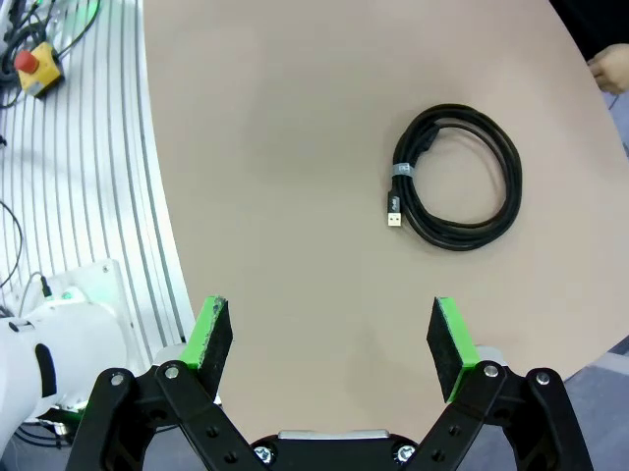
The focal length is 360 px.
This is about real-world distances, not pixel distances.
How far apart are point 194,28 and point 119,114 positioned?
227 millimetres

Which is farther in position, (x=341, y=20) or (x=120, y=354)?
(x=120, y=354)

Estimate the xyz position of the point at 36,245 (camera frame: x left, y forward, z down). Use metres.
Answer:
(0.476, 0.471, 0.002)

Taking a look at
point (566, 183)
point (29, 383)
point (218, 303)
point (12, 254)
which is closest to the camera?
point (218, 303)

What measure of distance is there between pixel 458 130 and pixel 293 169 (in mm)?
183

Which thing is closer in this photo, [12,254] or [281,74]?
[281,74]

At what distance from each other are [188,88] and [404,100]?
23.6 centimetres

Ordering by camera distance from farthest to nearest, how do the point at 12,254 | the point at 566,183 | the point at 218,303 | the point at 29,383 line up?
the point at 12,254 → the point at 566,183 → the point at 29,383 → the point at 218,303

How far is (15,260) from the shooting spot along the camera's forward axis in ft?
1.536

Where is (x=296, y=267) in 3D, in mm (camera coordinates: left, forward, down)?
(19, 336, 22)

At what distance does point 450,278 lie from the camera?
33.8 centimetres

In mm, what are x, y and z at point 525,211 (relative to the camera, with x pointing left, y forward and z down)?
(-232, 346, -37)

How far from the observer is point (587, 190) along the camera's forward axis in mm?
350

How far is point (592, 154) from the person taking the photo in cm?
35.4

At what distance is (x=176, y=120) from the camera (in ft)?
1.126

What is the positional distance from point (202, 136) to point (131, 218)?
0.723 ft

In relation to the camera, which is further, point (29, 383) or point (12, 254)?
point (12, 254)

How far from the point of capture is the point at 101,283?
1.503ft

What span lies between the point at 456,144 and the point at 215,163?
25.2cm

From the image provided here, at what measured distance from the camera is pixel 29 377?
25.7 centimetres

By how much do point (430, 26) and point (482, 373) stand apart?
0.417 m

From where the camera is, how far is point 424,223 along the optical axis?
0.327m

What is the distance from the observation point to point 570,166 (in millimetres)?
351
